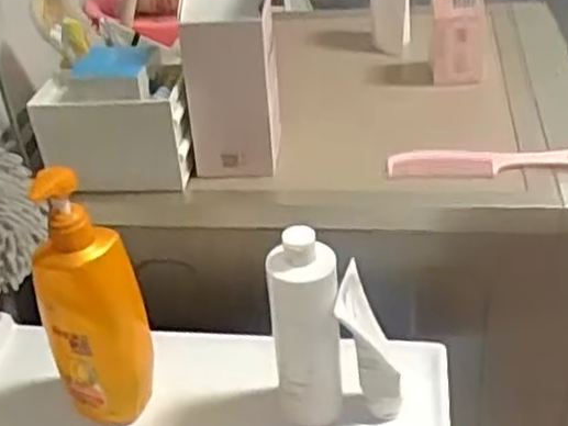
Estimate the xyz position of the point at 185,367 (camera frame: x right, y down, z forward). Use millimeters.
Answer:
(-107, 167, 880)

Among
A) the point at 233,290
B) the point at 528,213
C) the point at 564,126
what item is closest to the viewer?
the point at 528,213

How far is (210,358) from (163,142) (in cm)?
23.6

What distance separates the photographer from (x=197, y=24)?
80.6 cm

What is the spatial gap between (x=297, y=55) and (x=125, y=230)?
39.1 centimetres

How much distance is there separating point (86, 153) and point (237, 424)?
327 mm

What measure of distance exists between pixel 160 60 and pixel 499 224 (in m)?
0.395

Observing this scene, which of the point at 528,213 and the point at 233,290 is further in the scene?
the point at 233,290

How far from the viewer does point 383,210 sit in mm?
849

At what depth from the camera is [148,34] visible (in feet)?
3.510

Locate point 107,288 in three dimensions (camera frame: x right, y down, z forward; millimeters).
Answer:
(-156, 66, 711)

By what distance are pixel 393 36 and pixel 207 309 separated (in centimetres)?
55.6

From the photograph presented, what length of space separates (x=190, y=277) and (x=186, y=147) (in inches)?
5.76

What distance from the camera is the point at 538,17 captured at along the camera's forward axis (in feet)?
3.590

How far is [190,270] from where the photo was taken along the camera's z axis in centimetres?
90.5

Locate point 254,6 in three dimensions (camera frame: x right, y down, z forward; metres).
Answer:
(-0.029, -0.202, 0.796)

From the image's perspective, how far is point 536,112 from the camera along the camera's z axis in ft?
3.695

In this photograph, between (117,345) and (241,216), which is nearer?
(117,345)

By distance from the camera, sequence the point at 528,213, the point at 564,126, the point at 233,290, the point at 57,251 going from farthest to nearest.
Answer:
the point at 564,126 → the point at 233,290 → the point at 528,213 → the point at 57,251

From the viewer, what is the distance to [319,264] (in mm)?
677

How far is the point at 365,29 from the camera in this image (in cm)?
121.1

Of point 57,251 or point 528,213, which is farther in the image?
point 528,213

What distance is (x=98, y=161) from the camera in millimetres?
869
